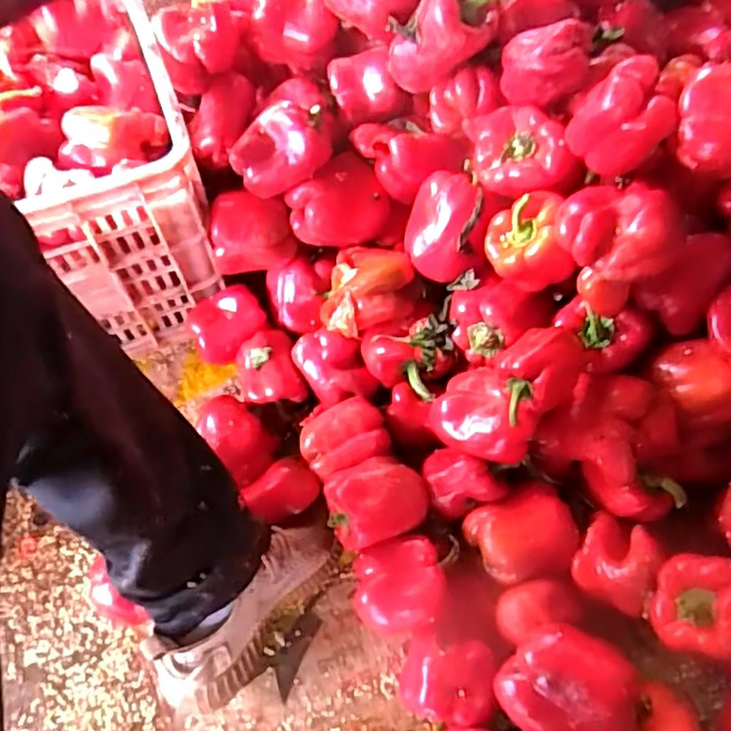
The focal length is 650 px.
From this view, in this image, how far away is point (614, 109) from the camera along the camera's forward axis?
56.0cm

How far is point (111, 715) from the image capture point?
2.188 feet

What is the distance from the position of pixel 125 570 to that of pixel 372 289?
0.362 metres

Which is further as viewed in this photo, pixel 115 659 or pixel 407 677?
pixel 115 659

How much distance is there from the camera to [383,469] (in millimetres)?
670

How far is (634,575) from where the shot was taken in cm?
60.6

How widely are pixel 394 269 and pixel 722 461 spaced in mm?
386

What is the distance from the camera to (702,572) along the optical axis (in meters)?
0.566

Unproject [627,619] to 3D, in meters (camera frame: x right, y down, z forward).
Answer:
(0.272, 0.263, 0.678)

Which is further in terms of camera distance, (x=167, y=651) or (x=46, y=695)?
(x=46, y=695)

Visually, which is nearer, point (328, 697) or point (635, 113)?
point (635, 113)

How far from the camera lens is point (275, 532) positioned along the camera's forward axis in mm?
668

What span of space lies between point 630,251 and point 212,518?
1.451 feet

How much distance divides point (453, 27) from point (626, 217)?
25.4 cm

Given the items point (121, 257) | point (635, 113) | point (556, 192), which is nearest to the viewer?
point (635, 113)

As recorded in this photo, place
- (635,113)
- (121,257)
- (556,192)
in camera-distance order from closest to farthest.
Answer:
(635,113)
(556,192)
(121,257)

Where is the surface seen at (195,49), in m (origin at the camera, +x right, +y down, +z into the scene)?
(-0.189, -0.351, 0.727)

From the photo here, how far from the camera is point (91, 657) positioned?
27.41 inches

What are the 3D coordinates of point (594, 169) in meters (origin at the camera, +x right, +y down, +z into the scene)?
(0.211, -0.180, 0.601)

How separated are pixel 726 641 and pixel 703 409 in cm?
20.3

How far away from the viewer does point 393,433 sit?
0.742m

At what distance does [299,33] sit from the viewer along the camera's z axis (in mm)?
766

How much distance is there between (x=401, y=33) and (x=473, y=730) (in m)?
0.687
